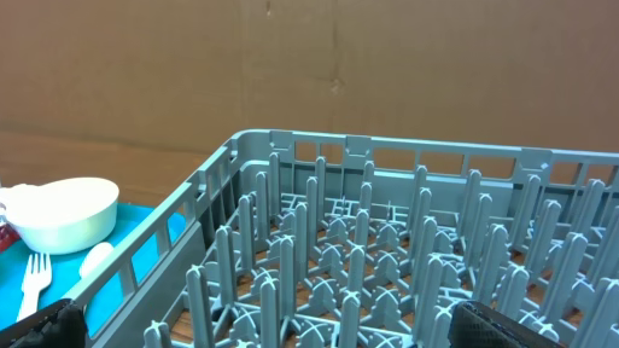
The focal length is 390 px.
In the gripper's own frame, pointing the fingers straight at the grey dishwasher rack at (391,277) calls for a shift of 11.5 cm to the right and 16.6 cm down.
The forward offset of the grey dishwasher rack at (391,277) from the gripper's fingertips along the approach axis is 22.3 cm.
